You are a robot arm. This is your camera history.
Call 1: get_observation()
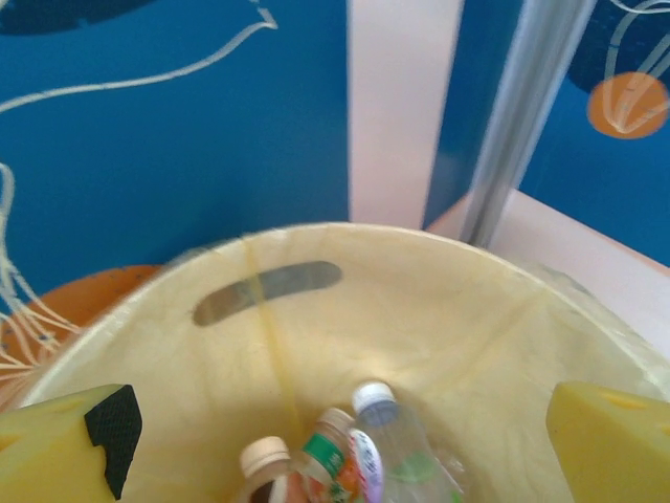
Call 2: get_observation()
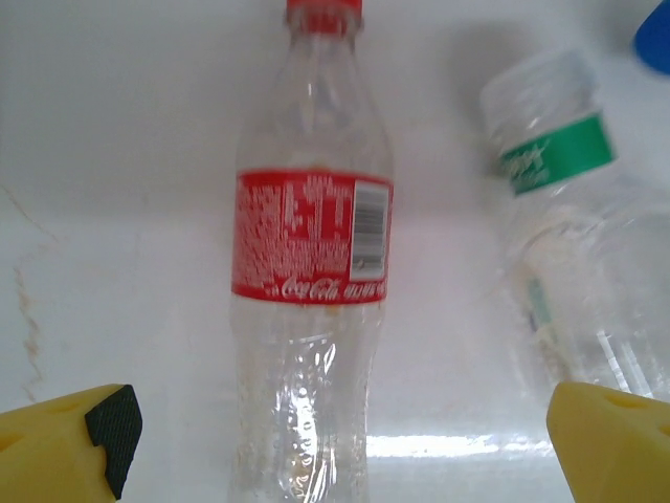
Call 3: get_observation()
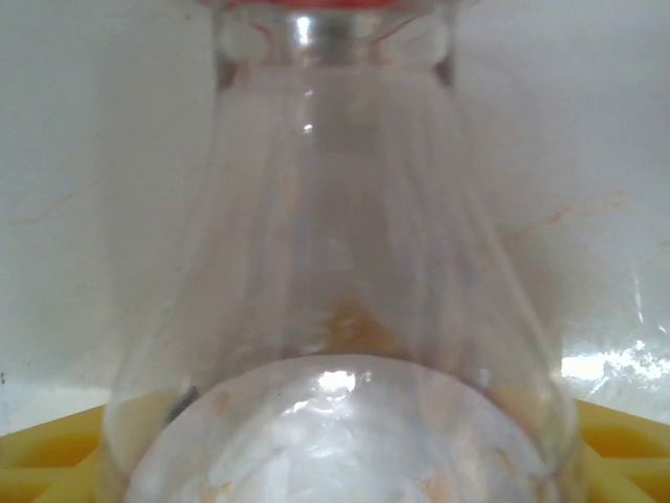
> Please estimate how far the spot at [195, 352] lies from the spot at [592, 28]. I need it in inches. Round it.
It comes to 4 inches.
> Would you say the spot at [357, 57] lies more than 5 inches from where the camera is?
no
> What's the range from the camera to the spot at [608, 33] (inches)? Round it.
I'd estimate 3 inches.
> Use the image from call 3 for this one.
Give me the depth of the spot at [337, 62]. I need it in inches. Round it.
I'd say 3 inches.
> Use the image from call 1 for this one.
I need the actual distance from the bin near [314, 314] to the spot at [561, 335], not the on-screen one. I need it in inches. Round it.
Estimated: 5 inches.
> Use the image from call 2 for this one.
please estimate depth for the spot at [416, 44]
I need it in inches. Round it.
Close to 8 inches.
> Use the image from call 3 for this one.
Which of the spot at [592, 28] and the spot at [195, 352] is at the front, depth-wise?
The spot at [592, 28] sits closer.
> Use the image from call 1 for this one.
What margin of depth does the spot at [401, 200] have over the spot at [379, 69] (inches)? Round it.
By about 5 inches.
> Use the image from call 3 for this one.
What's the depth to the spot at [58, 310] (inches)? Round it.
Maybe 4 inches.
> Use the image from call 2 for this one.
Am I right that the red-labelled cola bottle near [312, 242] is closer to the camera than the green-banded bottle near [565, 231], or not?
yes
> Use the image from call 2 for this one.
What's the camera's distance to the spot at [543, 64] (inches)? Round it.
Somewhere near 6 inches.
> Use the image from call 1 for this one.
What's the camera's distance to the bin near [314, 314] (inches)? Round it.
Somewhere near 10 inches.
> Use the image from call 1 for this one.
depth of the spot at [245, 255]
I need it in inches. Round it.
I'd say 8 inches.
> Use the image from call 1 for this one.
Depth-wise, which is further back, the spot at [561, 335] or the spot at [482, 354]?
The spot at [482, 354], it's more distant.
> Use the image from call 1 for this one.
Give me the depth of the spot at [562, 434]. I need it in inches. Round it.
The spot at [562, 434] sits about 3 inches away.
